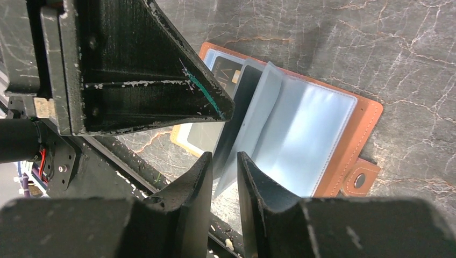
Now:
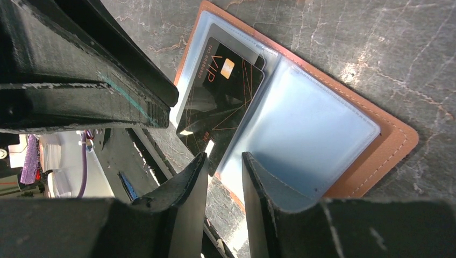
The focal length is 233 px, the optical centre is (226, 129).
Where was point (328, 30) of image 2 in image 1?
[307, 59]
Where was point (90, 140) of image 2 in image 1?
[40, 184]
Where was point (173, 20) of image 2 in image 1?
hidden
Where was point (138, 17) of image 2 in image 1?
hidden
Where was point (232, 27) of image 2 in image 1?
[234, 58]
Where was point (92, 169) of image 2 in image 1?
hidden
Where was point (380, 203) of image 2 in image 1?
on the gripper
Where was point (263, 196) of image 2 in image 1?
on the gripper
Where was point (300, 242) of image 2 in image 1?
on the gripper
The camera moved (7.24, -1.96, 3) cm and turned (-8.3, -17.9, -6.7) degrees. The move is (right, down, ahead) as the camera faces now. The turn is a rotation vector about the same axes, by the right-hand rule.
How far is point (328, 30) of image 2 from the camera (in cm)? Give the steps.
In image 1: (307, 59)
Lens distortion: small
With the camera's turn undone = (307, 59) rotated by (8.3, 17.9, 6.7) degrees = (424, 19)
Disparity in x = 424 - 328 = 96 px
Pixels from centre = 424 - 226 = 198 px
Depth = (focal length * move right - pixels from centre * move ahead) / disparity = (233 * 7.24 - 198 * 3) / 96 = (1686.92 - 594) / 96 = 1092.92 / 96 = 11.4 cm
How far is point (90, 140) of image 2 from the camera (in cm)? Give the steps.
In image 1: (40, 184)
Lens distortion: small
With the camera's turn undone = (40, 184) rotated by (8.3, 17.9, 6.7) degrees = (137, 129)
Disparity in x = 137 - 90 = 47 px
Pixels from centre = 137 - 226 = -89 px
Depth = (focal length * move right - pixels from centre * move ahead) / disparity = (233 * 7.24 - (-89) * 3) / 47 = (1686.92 - (-267)) / 47 = 1953.92 / 47 = 41.6 cm
